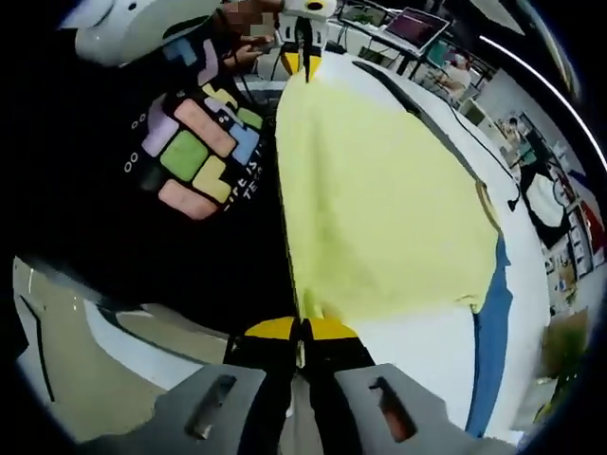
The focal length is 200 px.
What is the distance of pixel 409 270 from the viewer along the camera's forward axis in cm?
15.2

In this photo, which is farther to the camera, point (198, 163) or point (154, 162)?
point (198, 163)

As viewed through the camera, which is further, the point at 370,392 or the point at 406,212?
the point at 406,212

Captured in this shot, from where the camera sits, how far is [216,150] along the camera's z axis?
186mm

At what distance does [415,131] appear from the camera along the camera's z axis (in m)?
0.280

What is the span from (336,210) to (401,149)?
0.160 m

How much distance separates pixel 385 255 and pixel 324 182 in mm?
83

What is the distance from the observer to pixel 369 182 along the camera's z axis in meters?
0.189

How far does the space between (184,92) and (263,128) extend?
129mm

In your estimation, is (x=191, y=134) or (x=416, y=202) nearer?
(x=191, y=134)

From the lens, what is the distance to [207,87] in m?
0.190

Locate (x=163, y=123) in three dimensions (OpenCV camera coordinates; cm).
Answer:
(-13.0, -9.9, 13.8)

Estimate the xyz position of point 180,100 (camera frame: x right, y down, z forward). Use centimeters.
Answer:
(-12.4, -13.1, 14.8)

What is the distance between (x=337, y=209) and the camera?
0.165 m

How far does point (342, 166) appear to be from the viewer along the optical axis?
0.623 feet

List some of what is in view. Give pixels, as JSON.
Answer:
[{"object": "blue strip", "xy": [491, 332]}]

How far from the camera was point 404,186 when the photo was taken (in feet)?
0.655

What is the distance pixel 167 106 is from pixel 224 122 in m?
0.069
